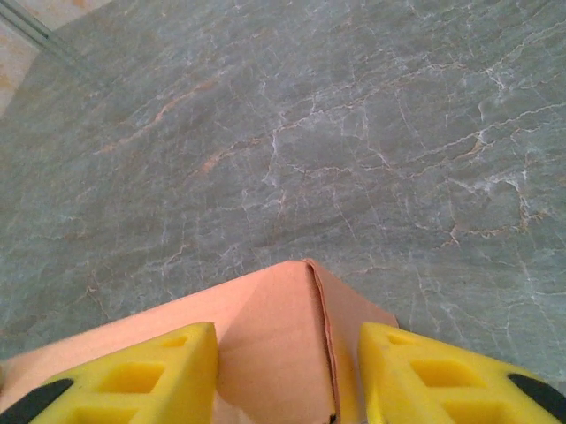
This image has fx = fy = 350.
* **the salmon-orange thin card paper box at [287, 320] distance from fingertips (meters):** 0.009
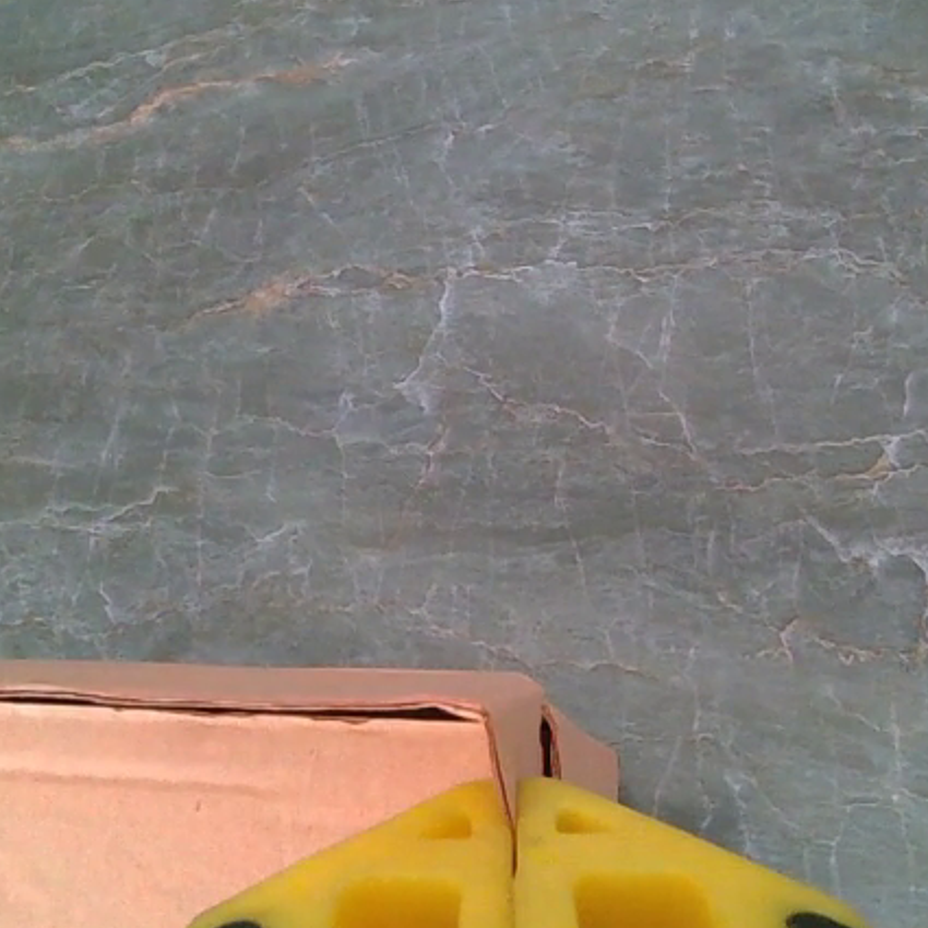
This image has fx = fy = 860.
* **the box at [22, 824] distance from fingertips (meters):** 0.072
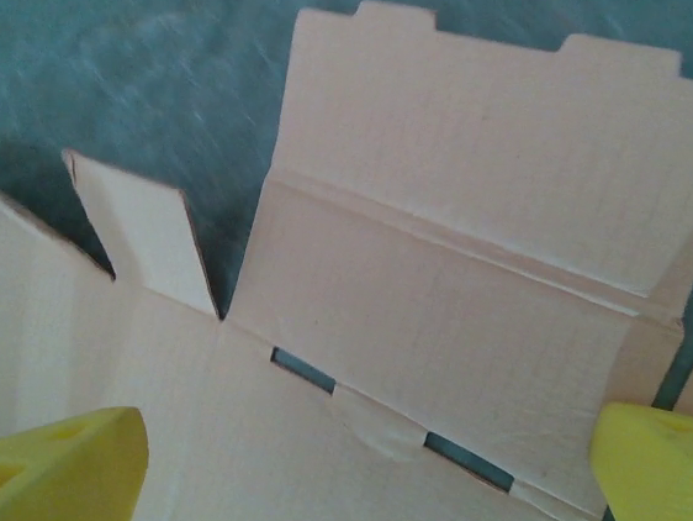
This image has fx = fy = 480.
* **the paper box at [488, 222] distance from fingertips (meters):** 0.048
